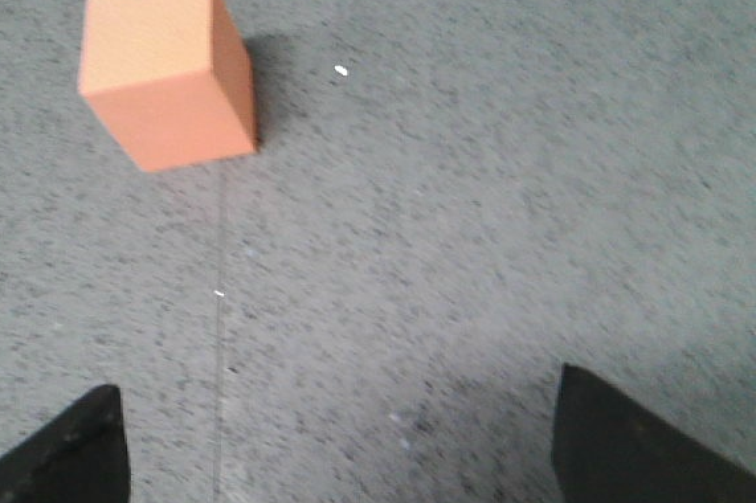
[request] the 3d offset from hand to the matte orange cube at (166, 72) in hand frame
Answer in inches.
[reply] left: 3 inches; up: 2 inches; forward: 7 inches
